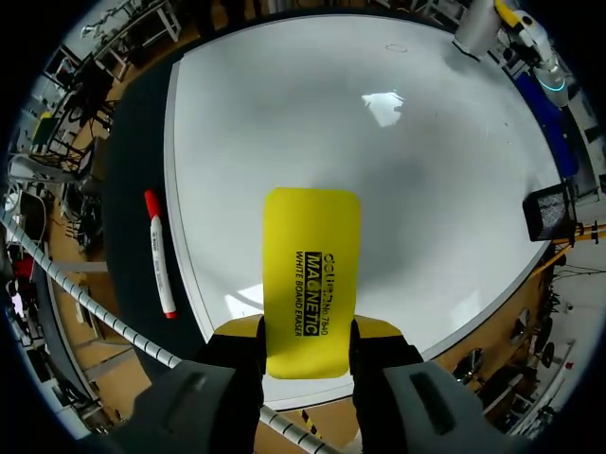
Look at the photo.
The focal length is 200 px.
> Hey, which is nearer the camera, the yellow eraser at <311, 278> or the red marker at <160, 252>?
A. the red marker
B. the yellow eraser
B
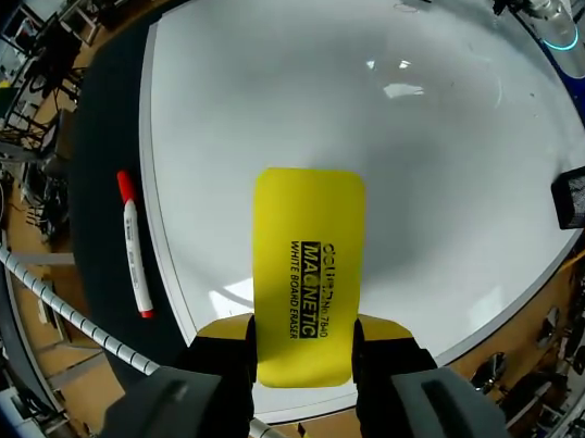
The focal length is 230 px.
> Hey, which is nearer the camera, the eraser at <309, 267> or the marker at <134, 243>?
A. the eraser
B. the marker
A
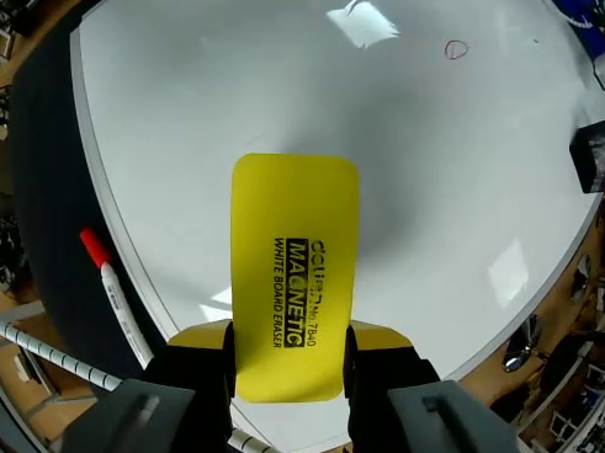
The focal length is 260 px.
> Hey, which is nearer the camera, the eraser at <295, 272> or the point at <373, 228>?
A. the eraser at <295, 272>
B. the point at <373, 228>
A
